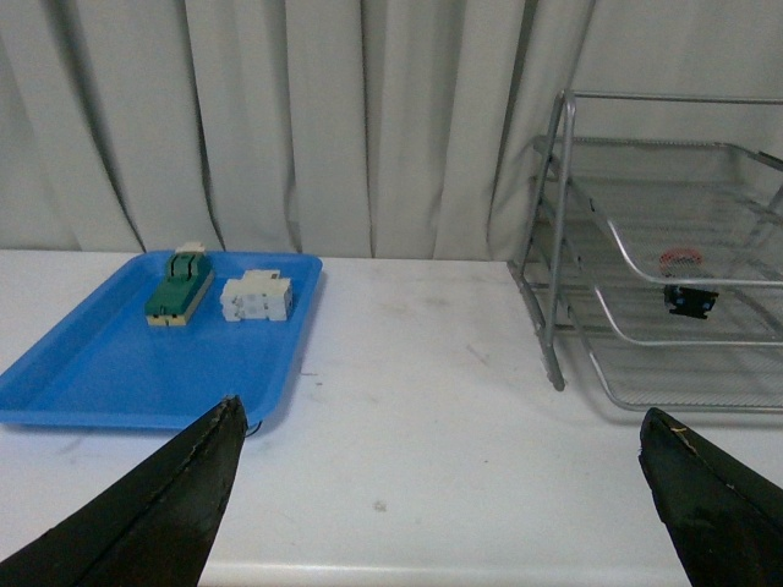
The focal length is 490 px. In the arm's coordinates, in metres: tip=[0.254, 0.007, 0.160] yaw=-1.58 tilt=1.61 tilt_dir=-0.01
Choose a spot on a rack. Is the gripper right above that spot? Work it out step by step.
Rack: at (558, 245)
Going straight down, the gripper lands: below the image
Error right in the image ≈ 0.162 m
Error up in the image ≈ 0.383 m
Image right, in the arm's axes = (cos(yaw), sin(yaw)) = (cos(-1.58), sin(-1.58)) = (-0.009, -1.000)
Image up, in the arm's axes = (-sin(yaw), cos(yaw)) = (1.000, -0.009)
Move = error right * image right + error up * image up = 0.162 * (-0.009, -1.000) + 0.383 * (1.000, -0.009) = (0.382, -0.165) m
Goal = tip + move = (0.254, 0.007) + (0.382, -0.165) = (0.636, -0.158) m
Distance to move = sqrt(0.382^2 + (-0.165)^2) = 0.416 m
Lined up (within 0.02 m)? 0.416 >= 0.02, so no
